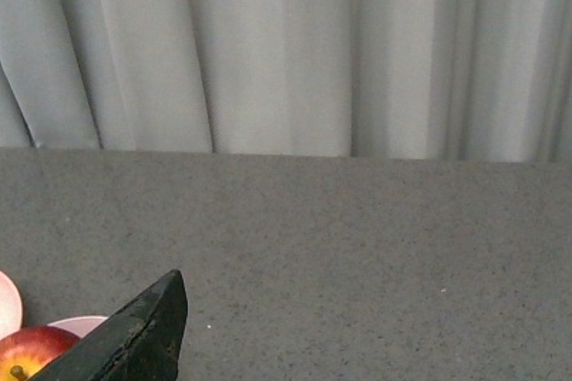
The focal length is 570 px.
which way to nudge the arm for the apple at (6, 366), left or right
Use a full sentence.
To grasp the apple at (6, 366), the jaws have to slide left.
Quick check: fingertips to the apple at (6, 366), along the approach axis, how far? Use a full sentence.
Moving straight along its axis, the tool tip reaches the level of the apple at (6, 366) after 144 millimetres.
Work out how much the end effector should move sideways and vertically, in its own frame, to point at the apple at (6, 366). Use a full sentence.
The gripper should go 213 millimetres to the left and 197 millimetres down.
